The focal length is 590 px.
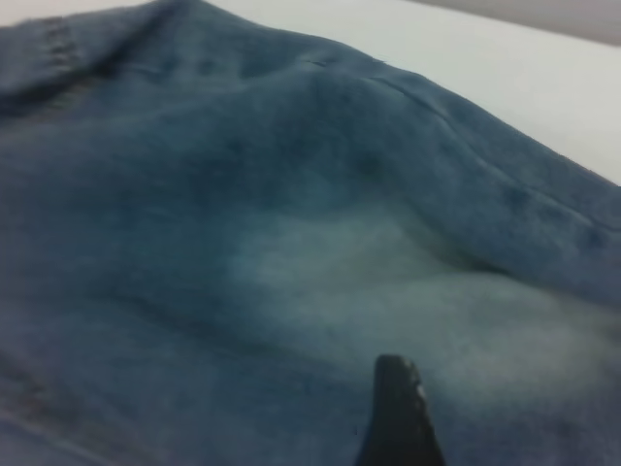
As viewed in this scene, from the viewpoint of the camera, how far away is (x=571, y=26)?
0.349 m

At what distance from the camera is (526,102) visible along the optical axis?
0.299 meters

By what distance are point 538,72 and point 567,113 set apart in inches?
1.16

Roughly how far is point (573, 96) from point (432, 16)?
90 mm

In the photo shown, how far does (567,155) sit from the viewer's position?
283mm

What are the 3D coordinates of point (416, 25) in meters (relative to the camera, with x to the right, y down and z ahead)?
(0.062, -0.118, 0.330)

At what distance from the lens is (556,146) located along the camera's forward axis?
286mm

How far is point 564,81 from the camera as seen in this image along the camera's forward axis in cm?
30.5

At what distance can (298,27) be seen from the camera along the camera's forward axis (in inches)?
13.17

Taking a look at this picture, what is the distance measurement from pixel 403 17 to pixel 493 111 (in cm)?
8.0

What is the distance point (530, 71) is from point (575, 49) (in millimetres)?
31

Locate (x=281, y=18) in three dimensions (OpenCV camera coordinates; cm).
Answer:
(-1.4, -12.5, 33.8)

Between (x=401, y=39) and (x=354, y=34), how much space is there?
0.026 metres

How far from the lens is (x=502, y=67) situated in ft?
1.021

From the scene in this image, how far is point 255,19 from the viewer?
0.342 m

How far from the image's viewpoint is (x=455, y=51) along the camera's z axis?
318 millimetres

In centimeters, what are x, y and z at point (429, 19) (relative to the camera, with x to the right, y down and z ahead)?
(6.9, -12.2, 33.2)
